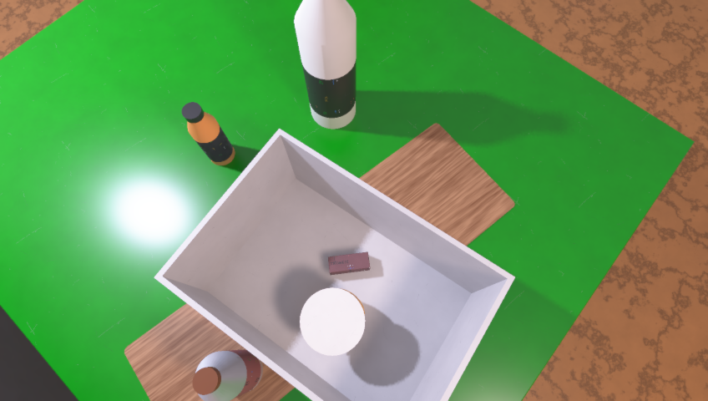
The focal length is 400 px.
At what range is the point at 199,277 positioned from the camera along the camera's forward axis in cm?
61.2

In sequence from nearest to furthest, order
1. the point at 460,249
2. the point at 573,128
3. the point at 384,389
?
the point at 460,249 < the point at 384,389 < the point at 573,128

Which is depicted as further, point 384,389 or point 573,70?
point 573,70

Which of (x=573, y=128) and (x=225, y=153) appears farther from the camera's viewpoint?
(x=573, y=128)

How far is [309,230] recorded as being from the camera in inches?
27.75

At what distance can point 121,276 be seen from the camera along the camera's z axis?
68.4 centimetres

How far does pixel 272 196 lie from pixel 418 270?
278 millimetres

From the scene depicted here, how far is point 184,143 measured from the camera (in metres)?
0.767

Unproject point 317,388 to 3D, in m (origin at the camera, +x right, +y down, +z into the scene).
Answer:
(-0.046, 0.240, 0.512)

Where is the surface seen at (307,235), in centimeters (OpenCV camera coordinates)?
(-8.1, 6.1, 70.2)

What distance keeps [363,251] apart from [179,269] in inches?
11.52

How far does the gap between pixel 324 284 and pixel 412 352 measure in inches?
7.02

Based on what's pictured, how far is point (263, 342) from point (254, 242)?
0.611 feet

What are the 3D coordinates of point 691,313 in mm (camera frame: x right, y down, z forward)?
(1058, 354, 1258)

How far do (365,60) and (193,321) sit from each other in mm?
590

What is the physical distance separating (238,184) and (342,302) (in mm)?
223

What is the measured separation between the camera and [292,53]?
2.738 feet

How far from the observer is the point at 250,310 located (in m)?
0.660

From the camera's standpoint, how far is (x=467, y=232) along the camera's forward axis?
2.316 feet

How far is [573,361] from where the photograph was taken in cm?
121.3

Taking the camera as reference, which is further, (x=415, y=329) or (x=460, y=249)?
(x=415, y=329)

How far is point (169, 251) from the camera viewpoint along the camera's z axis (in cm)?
69.7

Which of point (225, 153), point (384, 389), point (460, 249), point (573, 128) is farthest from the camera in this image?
point (573, 128)
